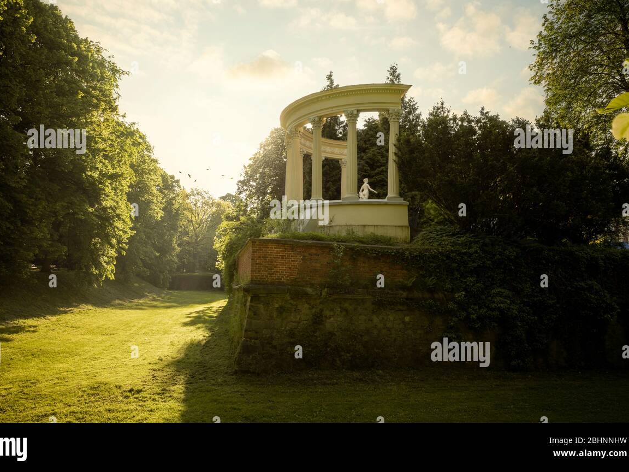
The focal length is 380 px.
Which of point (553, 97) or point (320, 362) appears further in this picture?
point (553, 97)

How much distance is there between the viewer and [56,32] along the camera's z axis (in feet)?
62.8

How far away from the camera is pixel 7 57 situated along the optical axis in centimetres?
1646

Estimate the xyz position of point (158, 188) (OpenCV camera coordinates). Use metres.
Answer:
(-19.85, -6.00, 47.16)

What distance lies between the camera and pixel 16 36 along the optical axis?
16.6 m

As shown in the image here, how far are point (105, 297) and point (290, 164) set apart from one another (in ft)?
59.8

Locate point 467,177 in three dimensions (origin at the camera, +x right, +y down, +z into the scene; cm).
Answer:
(553, -213, 1393)

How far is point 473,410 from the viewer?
27.9 ft

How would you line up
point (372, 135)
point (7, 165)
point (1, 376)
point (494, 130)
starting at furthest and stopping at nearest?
point (372, 135) > point (7, 165) > point (494, 130) > point (1, 376)

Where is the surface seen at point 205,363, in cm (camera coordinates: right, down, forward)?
(-353, 411, 1212)

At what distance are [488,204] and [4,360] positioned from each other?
54.2ft

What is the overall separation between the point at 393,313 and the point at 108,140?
20436 millimetres

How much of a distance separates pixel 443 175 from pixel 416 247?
3112 millimetres

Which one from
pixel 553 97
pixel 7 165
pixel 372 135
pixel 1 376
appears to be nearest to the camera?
pixel 1 376

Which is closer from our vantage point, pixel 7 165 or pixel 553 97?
pixel 7 165

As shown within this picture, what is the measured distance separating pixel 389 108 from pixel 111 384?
15.4m

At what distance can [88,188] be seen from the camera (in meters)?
21.0

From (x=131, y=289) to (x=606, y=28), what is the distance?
3870cm

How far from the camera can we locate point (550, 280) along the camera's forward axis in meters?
13.1

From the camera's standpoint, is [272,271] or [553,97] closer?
[272,271]

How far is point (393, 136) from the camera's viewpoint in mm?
17270

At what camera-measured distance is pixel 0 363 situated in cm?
1091

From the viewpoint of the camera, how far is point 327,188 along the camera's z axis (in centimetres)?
3063
